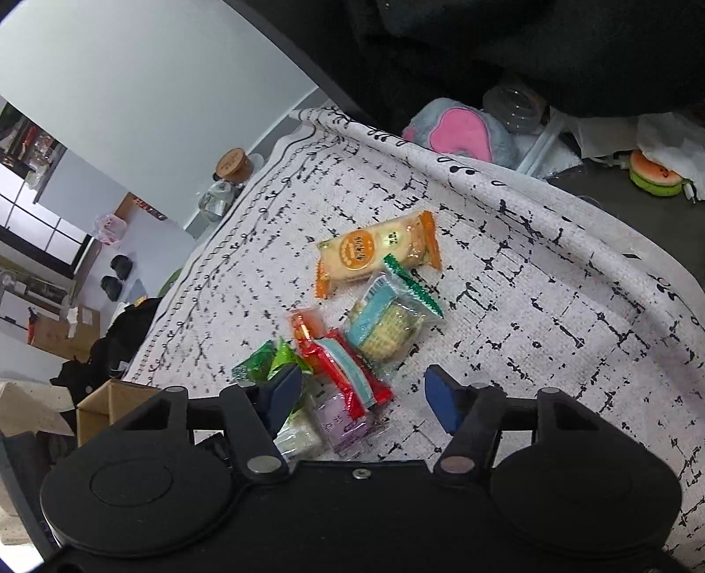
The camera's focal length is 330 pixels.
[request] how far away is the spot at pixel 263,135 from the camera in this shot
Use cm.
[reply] 121.5
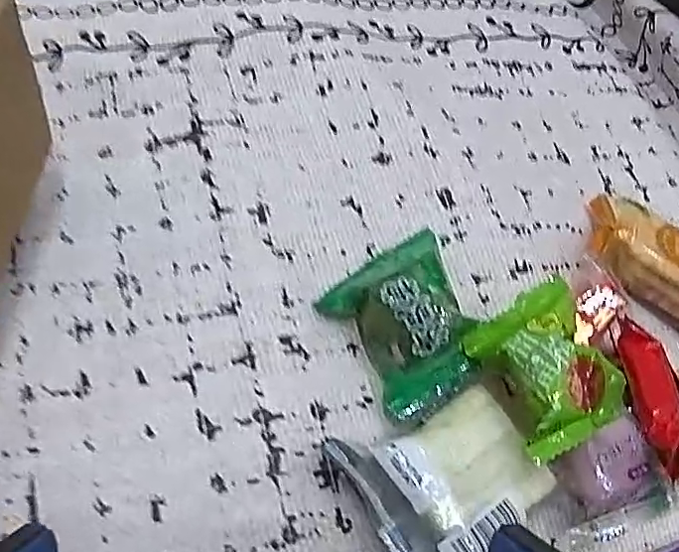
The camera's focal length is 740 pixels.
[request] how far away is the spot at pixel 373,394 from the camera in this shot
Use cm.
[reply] 26.7
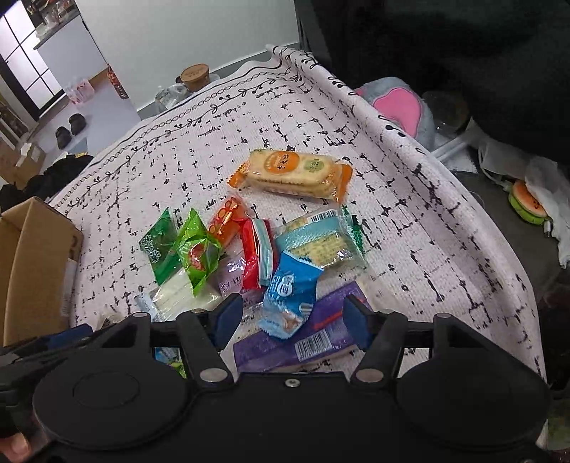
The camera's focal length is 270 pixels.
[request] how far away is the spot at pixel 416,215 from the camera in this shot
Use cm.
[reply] 20.5
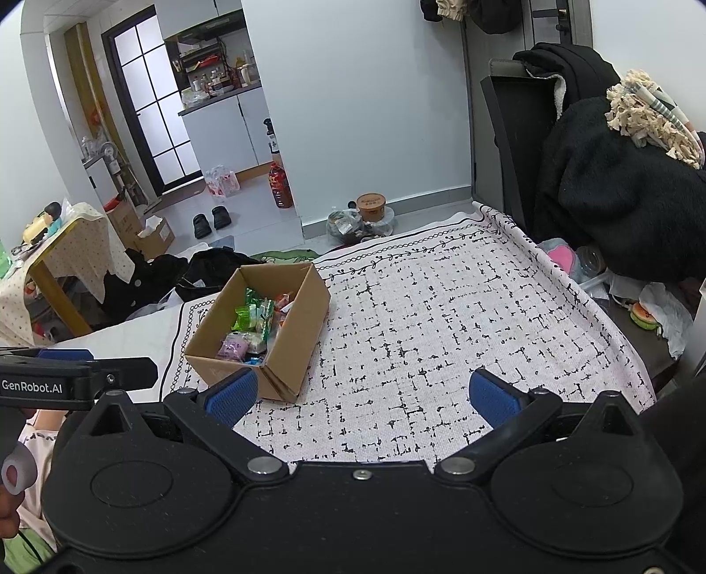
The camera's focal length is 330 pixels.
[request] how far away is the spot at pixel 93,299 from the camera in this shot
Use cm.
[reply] 124.9
